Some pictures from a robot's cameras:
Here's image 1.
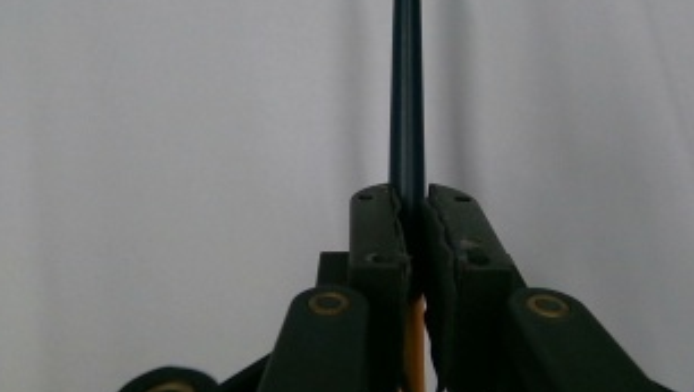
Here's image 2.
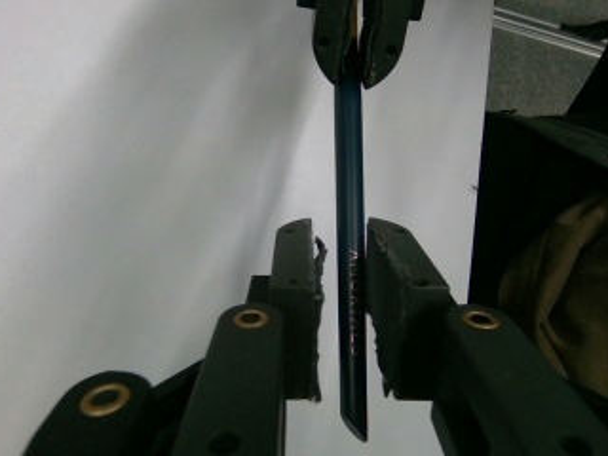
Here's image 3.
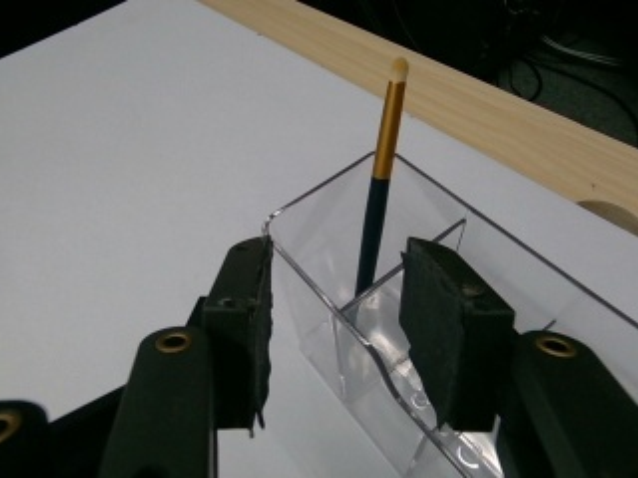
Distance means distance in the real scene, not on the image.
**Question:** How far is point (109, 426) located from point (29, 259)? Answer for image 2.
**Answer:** 5.1 inches

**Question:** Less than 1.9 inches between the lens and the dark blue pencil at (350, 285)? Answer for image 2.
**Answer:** nope

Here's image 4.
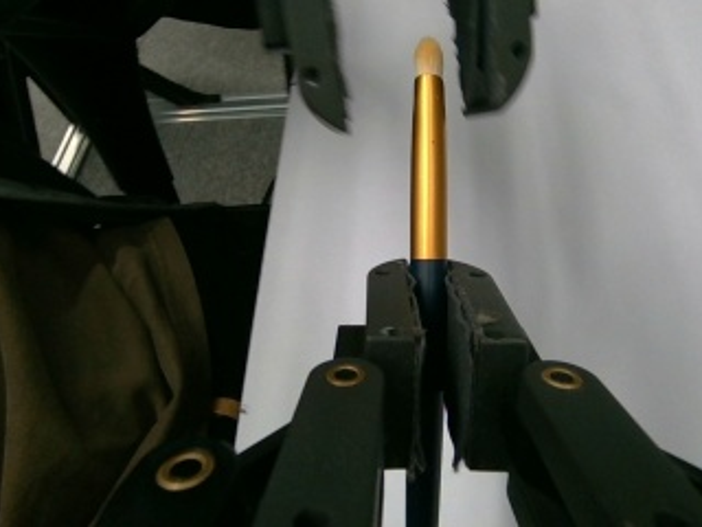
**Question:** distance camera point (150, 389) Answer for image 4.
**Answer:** The camera is 11.9 inches from point (150, 389).

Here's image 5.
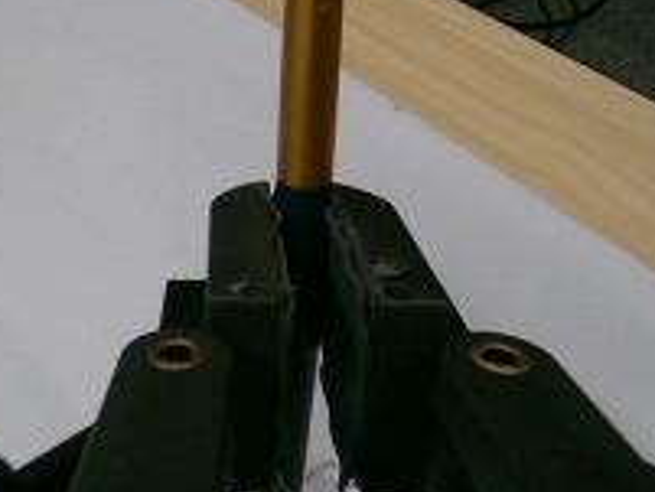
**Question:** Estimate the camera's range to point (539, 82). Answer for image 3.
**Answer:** I'd estimate 58.4 inches.

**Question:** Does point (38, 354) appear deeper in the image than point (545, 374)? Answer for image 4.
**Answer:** yep

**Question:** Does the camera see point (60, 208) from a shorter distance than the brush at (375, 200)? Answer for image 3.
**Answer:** nope

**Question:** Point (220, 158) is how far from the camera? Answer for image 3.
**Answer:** 13.0 inches.

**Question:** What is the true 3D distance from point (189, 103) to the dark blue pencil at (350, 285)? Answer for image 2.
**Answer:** It comes to 5.1 inches.

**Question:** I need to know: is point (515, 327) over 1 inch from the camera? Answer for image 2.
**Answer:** yep

